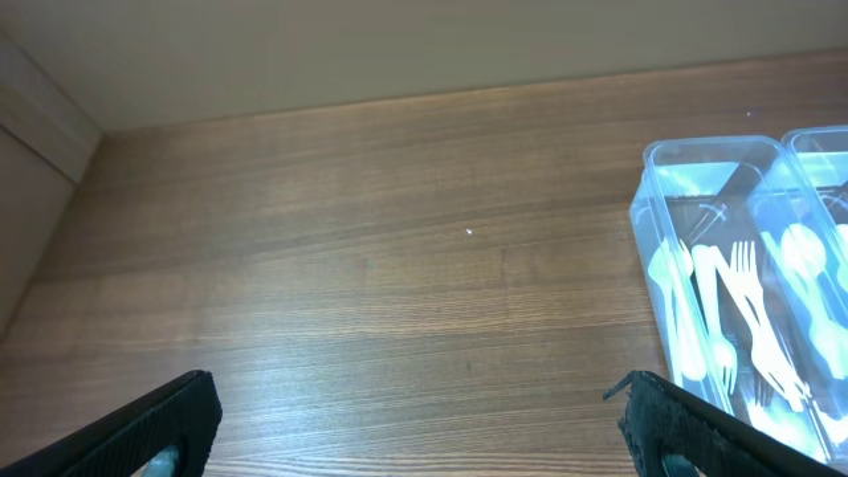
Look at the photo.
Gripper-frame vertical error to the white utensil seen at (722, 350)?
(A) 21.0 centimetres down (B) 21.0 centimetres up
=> (A) 21.0 centimetres down
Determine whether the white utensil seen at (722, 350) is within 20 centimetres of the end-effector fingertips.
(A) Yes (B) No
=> (B) No
